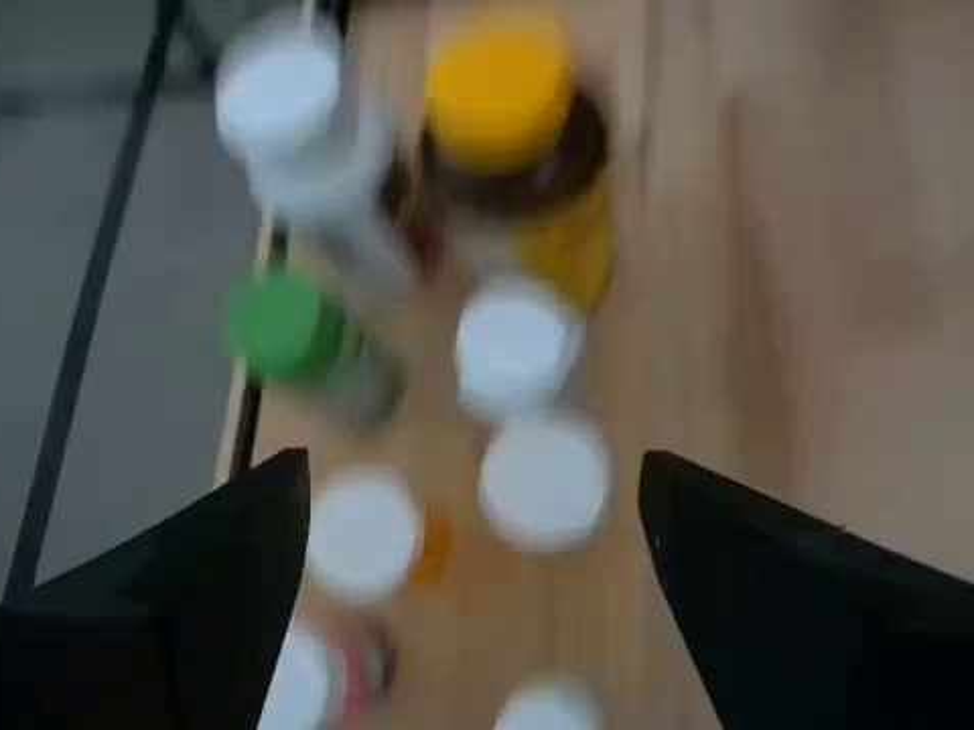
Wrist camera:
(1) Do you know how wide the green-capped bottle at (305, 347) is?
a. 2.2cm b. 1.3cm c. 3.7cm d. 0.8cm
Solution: c
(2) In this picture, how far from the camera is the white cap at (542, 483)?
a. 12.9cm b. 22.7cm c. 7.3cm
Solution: b
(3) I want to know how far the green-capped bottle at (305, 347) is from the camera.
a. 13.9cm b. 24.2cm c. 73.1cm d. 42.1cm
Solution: b
